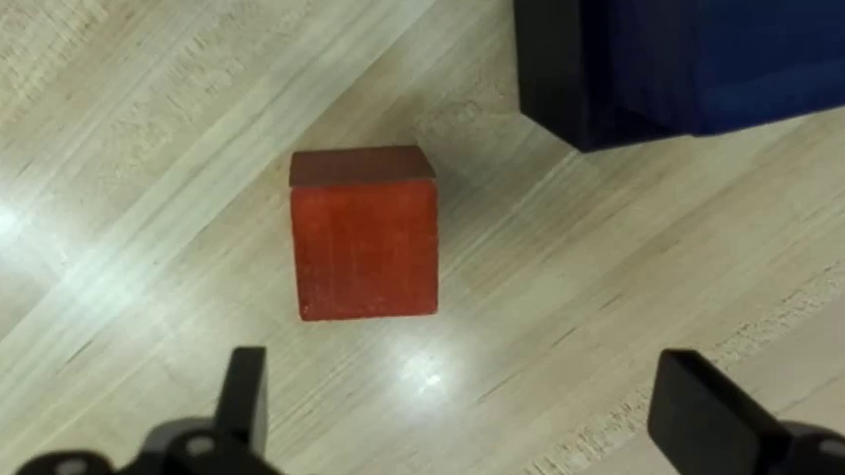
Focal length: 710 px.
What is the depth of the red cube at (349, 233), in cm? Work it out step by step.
Real size ≈ 4.9 cm
Endpoints: (292, 237), (438, 228)
Apparent size = √((438 - 292)² + (237 - 228)²) = 146 px
Depth = focal length · real size / apparent size = 710 · 4.9 / 146 = 23.8 cm
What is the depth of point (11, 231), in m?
0.292
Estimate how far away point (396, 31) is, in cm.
26.1
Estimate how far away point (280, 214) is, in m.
0.290
